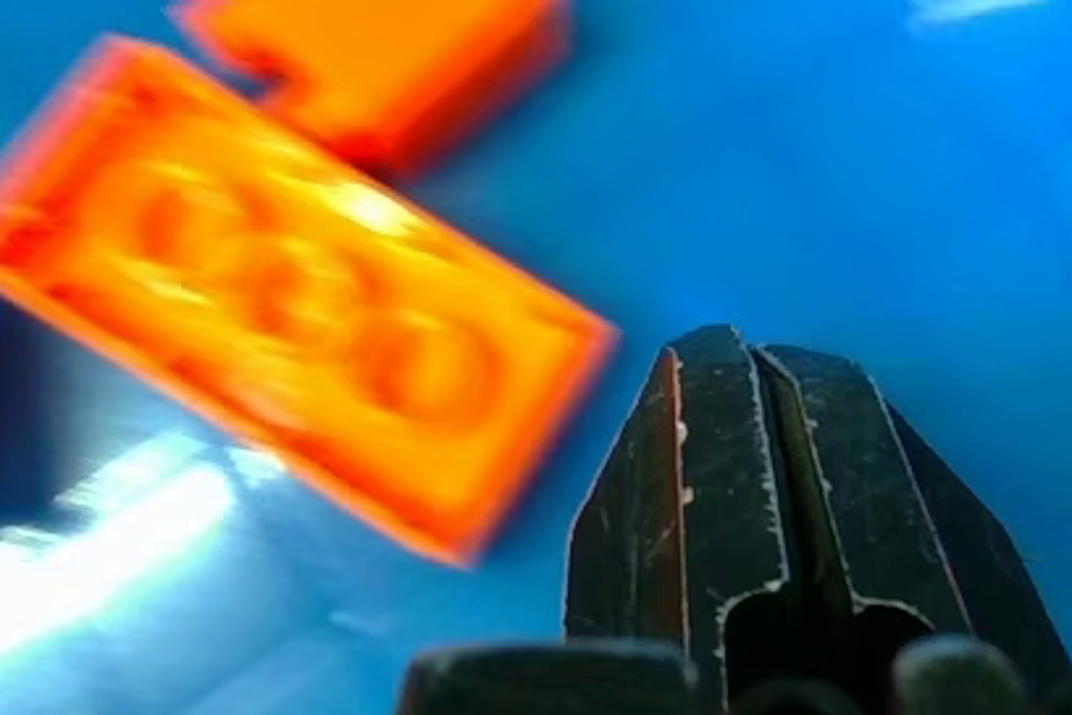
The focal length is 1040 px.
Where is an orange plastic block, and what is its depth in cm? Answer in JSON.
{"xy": [169, 227], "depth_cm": 10.8}
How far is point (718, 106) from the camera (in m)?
0.135
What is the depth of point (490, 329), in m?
0.108
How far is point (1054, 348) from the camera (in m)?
0.129
